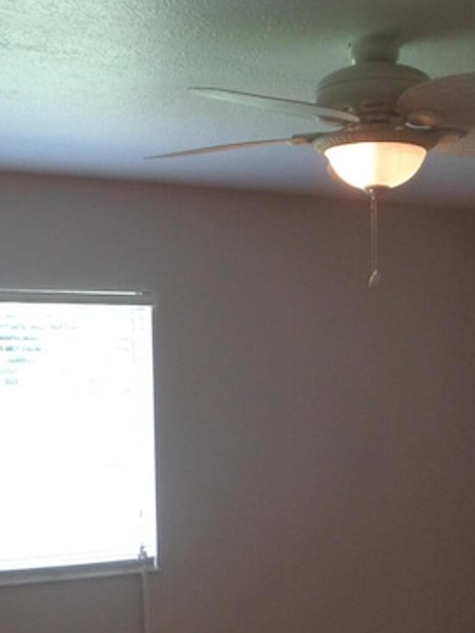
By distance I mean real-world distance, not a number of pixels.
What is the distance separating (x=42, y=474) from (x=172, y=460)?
556mm

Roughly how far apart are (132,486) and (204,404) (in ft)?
1.56

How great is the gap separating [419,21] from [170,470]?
2.55 metres

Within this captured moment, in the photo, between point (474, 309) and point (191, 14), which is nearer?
point (191, 14)

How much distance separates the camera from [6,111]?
3.55 metres

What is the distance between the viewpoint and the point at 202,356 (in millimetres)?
4804

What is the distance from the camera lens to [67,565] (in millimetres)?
4502

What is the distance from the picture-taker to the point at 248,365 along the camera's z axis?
4.90 meters

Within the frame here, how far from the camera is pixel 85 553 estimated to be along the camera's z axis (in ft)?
14.9

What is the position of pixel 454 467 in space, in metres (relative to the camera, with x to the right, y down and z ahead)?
(1.07, 0.74, 5.33)

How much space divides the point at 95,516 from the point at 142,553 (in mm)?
262

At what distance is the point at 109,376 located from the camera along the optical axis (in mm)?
4639

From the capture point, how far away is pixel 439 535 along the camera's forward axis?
5.26 m

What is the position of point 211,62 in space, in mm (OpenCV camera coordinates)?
(-66, -660, 2992)

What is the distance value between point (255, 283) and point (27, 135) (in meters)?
1.40

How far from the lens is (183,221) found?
4.82 metres

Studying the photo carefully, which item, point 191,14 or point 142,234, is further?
point 142,234

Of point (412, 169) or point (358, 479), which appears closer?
point (412, 169)

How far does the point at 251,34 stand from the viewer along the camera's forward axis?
2.76 meters

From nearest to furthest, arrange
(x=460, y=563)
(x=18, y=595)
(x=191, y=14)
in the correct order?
(x=191, y=14) < (x=18, y=595) < (x=460, y=563)

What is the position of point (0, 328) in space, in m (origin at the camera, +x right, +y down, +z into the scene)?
(-0.94, 0.06, 4.48)

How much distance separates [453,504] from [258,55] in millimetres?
3037

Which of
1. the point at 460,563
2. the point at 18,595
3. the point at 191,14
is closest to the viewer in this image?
the point at 191,14
